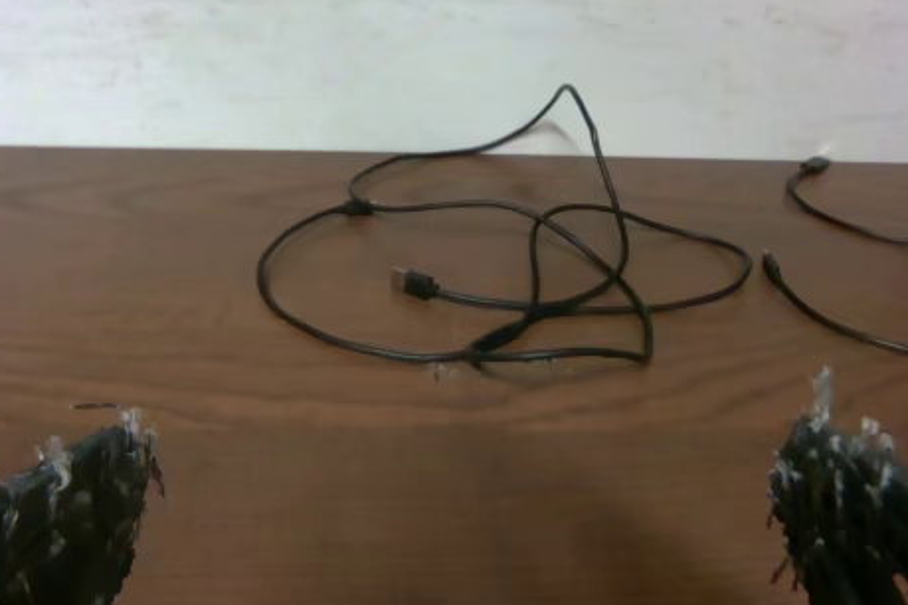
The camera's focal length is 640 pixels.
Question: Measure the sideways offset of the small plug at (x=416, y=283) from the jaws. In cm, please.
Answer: Left: 1.9 cm

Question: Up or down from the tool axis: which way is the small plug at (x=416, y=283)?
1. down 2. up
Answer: 1

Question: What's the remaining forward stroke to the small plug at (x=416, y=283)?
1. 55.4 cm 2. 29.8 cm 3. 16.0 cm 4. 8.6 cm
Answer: 2

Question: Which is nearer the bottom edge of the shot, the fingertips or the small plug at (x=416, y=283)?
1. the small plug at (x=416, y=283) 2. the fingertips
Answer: 2

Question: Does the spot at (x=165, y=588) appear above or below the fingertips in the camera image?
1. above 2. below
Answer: 2

